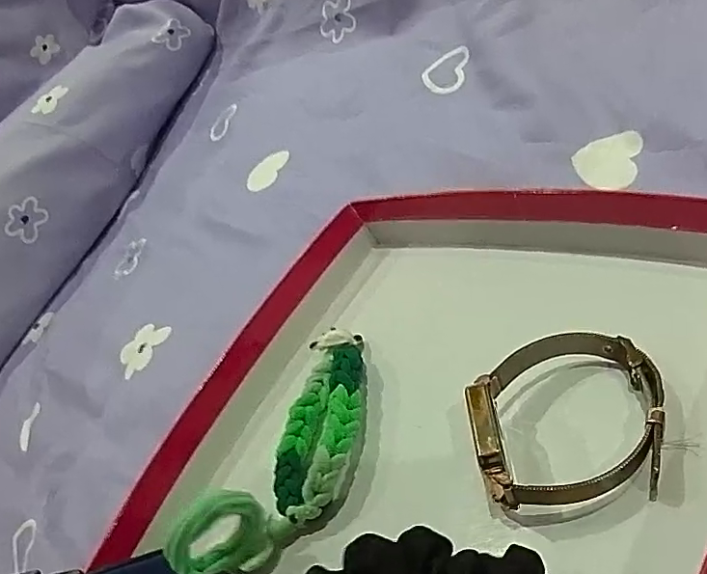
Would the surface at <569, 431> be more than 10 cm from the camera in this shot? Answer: Yep
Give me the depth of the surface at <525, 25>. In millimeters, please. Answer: 335
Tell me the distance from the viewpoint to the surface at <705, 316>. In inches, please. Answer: 6.9
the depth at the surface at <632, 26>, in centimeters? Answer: 29.2
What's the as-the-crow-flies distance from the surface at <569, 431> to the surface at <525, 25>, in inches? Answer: 10.6
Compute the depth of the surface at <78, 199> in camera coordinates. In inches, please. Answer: 22.0
